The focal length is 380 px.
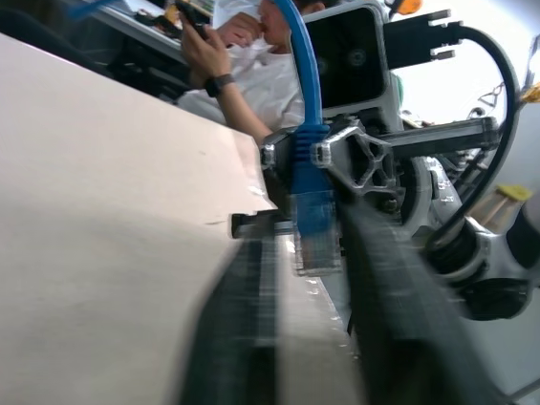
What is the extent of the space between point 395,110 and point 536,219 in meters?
0.167

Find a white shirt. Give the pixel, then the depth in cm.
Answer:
(256, 68), 94.1 cm

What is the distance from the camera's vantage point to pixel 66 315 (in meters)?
0.203

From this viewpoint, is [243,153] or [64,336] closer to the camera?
[64,336]

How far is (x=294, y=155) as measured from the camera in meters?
0.106

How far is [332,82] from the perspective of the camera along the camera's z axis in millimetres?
189

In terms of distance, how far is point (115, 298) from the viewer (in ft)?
0.750

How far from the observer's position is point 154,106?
532 millimetres

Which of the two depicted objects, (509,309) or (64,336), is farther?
(509,309)

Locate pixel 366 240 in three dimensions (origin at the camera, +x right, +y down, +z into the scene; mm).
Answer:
(20, 8, 77)

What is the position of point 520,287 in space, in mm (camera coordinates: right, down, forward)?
(195, 66, 287)

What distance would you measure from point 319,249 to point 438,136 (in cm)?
7.6

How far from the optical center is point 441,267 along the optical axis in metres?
0.303

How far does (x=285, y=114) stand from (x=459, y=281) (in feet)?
2.237

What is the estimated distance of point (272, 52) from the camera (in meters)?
0.950

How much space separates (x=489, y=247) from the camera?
29.5 cm

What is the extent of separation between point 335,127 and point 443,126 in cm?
5.7

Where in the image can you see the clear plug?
[314,241]
